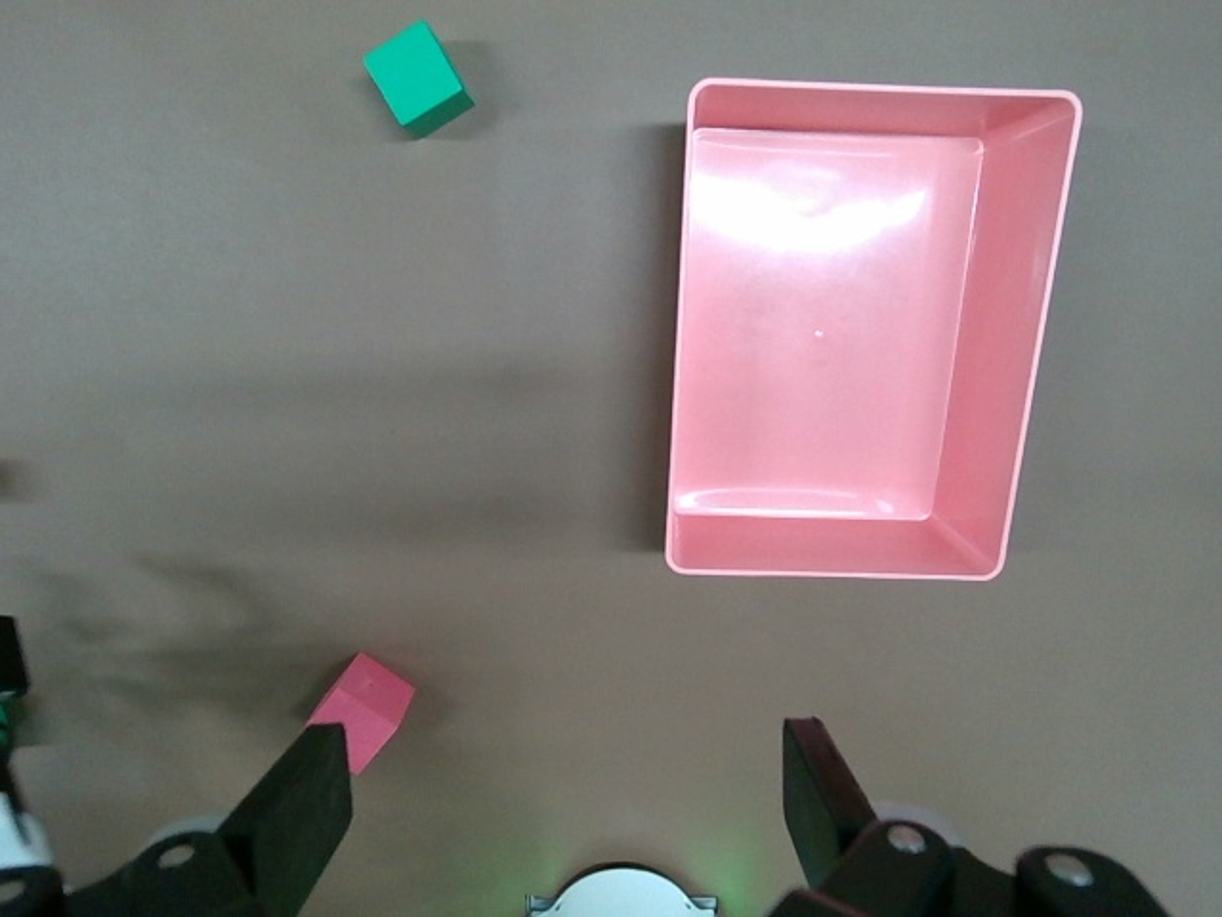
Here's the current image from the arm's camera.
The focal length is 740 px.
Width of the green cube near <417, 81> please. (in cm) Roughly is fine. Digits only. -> 5
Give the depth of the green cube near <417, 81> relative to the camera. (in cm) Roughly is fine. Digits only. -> 48
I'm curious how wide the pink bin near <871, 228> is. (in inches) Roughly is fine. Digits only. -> 10
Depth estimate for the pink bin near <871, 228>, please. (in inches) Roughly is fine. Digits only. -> 22
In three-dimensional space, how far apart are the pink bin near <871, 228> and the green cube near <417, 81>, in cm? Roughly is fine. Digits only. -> 34
